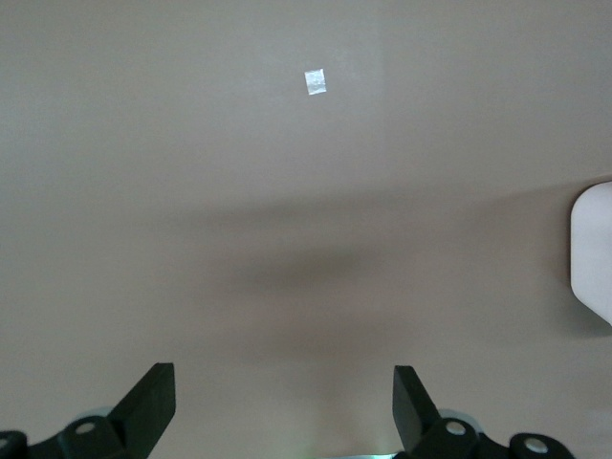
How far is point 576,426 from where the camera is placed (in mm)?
638

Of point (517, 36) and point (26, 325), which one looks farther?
point (26, 325)

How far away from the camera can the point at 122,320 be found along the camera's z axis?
59.8 centimetres

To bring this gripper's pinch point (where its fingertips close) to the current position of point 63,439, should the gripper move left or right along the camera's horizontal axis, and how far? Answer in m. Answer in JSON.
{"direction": "left", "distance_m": 0.056}

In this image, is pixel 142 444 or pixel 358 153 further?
pixel 358 153

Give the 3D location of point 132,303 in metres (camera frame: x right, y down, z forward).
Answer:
(-0.283, 0.112, 0.591)

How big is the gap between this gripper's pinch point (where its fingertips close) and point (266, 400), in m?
0.530

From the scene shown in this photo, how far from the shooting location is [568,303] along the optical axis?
573 mm

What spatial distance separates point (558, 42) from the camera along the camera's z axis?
476 mm

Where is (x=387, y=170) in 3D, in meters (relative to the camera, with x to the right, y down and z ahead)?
(0.112, -0.090, 0.527)

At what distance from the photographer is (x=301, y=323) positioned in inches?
23.55

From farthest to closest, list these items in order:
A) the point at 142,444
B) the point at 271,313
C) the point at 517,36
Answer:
the point at 271,313 > the point at 517,36 > the point at 142,444

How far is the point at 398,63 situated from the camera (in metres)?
0.488

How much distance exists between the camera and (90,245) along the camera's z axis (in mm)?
564

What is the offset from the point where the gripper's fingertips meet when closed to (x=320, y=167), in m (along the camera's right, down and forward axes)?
(0.027, -0.156, 0.364)

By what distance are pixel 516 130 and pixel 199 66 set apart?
0.441m

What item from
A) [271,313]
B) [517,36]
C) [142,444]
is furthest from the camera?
[271,313]

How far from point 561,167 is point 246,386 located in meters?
0.595

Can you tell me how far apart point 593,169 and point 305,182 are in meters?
0.404

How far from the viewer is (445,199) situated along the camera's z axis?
53.7 cm

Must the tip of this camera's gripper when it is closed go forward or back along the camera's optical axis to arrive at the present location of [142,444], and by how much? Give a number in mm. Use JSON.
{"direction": "back", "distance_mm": 41}

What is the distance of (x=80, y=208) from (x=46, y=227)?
0.064m

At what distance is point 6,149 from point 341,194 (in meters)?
0.484

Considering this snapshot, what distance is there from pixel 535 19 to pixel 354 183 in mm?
308

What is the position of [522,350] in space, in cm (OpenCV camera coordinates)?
(34.7, 19.0, 59.7)

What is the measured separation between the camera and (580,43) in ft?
1.558

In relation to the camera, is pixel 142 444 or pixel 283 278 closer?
pixel 142 444
